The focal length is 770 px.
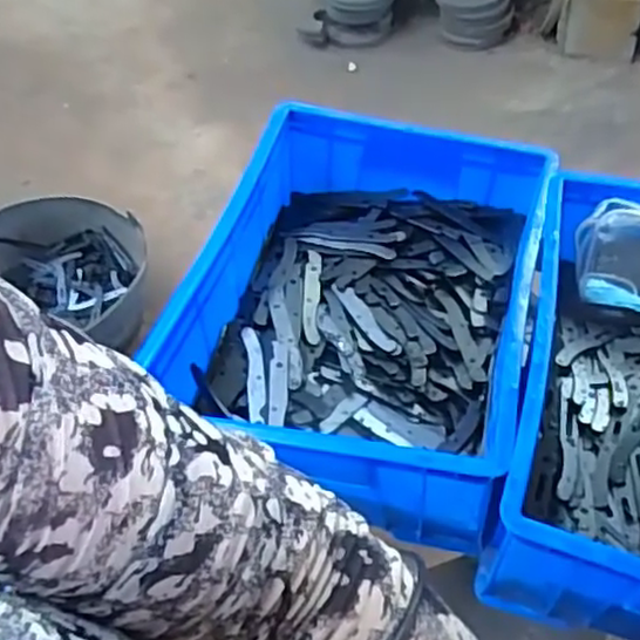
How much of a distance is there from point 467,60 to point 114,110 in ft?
3.34

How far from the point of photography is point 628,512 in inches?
23.84

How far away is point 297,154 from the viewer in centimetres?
85.9

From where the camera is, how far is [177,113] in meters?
2.18

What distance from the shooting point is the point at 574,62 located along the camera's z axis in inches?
88.78

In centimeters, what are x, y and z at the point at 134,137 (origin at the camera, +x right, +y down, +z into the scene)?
(-50.6, -50.1, 214.3)

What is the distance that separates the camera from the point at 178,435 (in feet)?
0.87

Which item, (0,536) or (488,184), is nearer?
(0,536)

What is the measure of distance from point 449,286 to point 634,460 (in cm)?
24.8

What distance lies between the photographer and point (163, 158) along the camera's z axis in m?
2.12

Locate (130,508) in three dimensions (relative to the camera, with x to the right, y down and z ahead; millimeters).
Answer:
(-59, 59, 245)

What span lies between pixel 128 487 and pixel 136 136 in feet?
6.63

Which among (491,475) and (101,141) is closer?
(491,475)

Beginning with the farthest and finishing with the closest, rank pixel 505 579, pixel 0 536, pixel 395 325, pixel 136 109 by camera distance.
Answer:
pixel 136 109 > pixel 395 325 > pixel 505 579 > pixel 0 536

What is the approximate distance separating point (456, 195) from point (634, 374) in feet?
0.92

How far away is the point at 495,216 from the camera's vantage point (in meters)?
0.83

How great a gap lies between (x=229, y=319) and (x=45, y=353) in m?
0.52

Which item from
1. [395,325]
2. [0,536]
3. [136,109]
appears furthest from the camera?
[136,109]

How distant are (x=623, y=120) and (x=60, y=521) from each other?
84.82 inches

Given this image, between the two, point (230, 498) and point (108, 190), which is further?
point (108, 190)

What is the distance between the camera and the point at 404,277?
0.79 m

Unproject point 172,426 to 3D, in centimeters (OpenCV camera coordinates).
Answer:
(-5.0, 3.6, 26.6)

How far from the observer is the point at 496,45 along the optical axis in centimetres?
229.1
